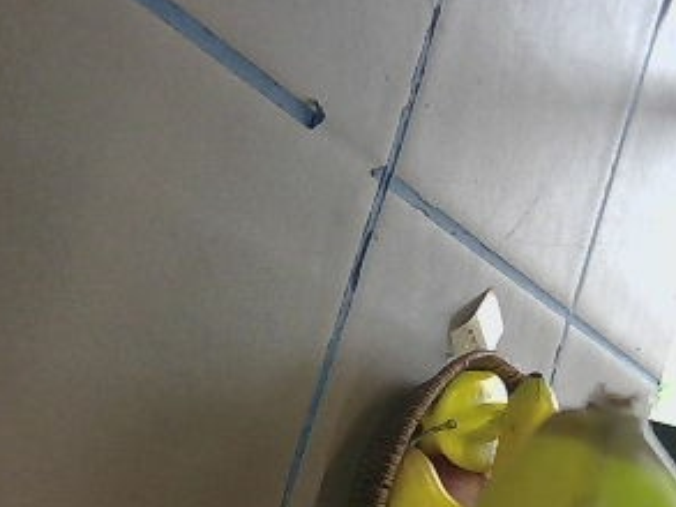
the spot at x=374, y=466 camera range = 69.7 centimetres
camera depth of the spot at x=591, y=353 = 109.3 centimetres
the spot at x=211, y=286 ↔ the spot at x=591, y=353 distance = 63.6 centimetres
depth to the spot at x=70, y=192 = 46.6 centimetres
